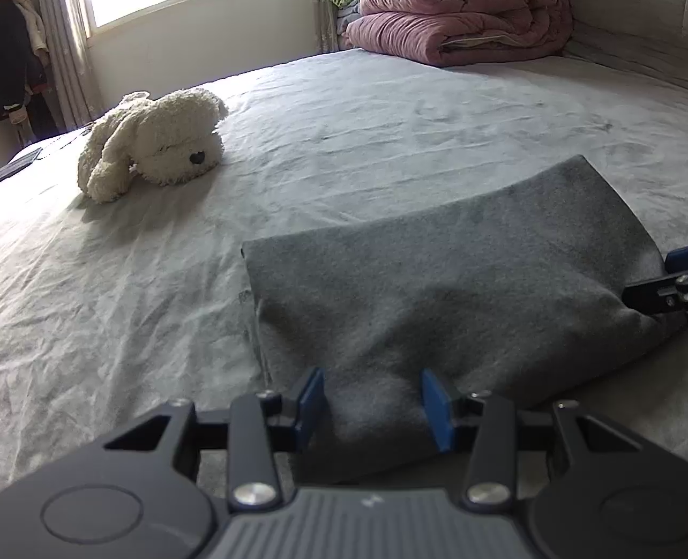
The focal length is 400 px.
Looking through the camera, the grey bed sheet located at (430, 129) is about 48.3 cm away.
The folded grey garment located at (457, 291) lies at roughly 18.6 cm from the camera.
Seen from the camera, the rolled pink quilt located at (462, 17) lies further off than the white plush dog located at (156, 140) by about 39.7 cm.
